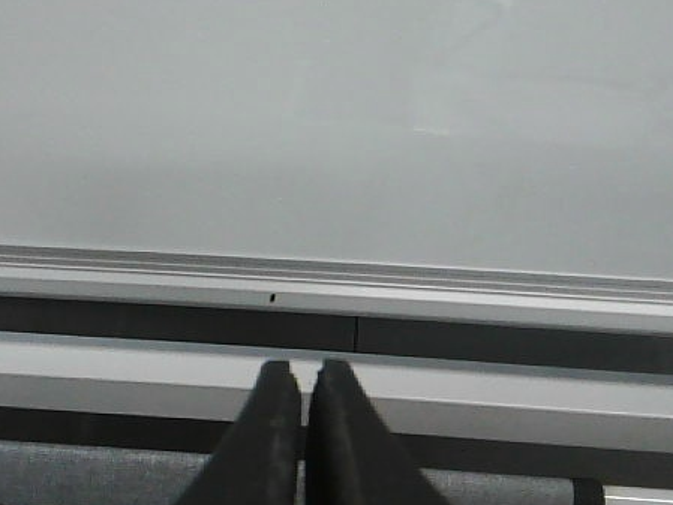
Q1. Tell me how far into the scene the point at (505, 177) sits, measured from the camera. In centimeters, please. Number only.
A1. 22.4

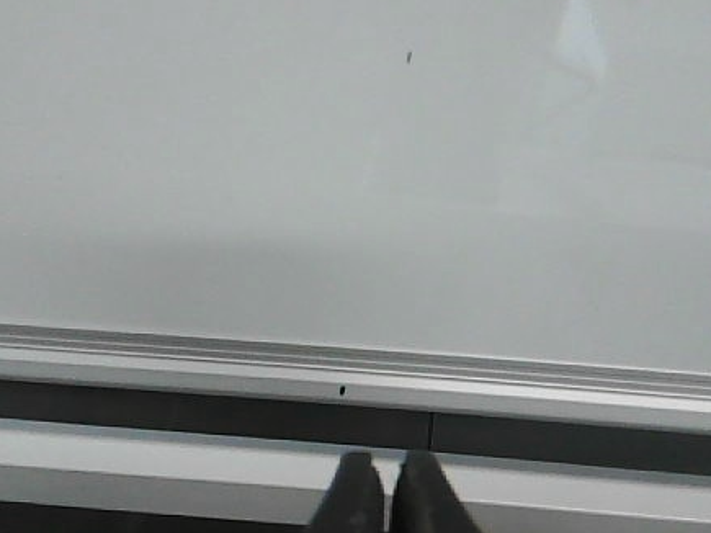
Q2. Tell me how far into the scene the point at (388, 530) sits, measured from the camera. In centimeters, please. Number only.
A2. 10.3

